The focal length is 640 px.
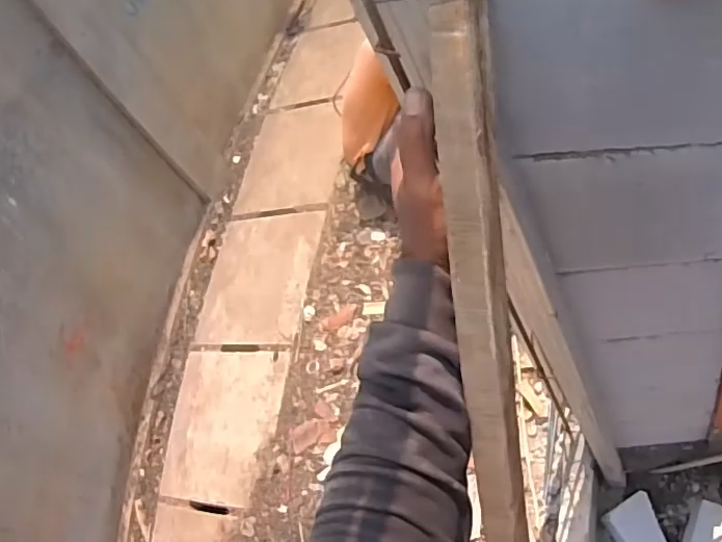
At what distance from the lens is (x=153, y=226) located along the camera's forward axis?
2601 mm

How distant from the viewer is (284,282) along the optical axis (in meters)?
2.543

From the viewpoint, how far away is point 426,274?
0.442 meters

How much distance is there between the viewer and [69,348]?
2.059 m

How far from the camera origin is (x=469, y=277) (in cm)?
40.7

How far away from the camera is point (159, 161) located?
2712 millimetres

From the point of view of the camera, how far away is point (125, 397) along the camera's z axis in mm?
2403

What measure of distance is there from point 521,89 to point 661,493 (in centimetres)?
124.6

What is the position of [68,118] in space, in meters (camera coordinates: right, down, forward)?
(-1.203, -0.599, 2.325)

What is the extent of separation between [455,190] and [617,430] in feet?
3.180

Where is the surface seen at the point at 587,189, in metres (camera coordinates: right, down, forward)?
(0.206, -0.077, 0.562)

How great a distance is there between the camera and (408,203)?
0.431 metres

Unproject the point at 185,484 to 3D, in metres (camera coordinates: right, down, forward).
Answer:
(-0.667, 0.734, 2.174)

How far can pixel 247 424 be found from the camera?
2.204 m
